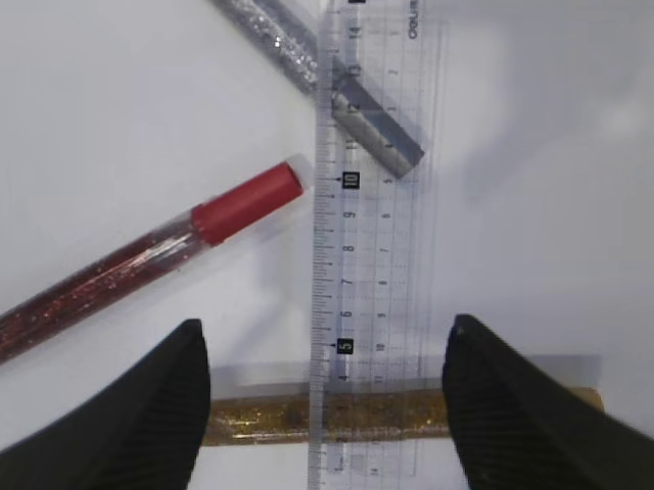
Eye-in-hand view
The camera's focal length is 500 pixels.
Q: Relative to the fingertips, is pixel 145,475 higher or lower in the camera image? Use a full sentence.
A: Pixel 145,475 is lower in the camera image.
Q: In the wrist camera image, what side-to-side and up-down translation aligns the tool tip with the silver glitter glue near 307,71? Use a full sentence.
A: For the TCP to aim directly at the silver glitter glue near 307,71, the required in-plane correction is 4 mm to the left and 54 mm up.
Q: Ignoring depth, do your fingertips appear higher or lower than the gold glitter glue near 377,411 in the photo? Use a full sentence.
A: In the photo, the fingertips appear higher than the gold glitter glue near 377,411.
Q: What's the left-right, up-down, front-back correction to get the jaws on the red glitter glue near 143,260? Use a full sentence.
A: Your fingertips get to the red glitter glue near 143,260 if you move the hand 54 mm to the left, 0 mm up and 37 mm forward.
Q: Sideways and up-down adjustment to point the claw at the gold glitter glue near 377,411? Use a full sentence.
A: The lateral and vertical move bringing the gripper in line with the gold glitter glue near 377,411 is 17 mm to the right and 45 mm down.
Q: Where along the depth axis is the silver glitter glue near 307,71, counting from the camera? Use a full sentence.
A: The picture puts the silver glitter glue near 307,71 at a depth of 144 mm.
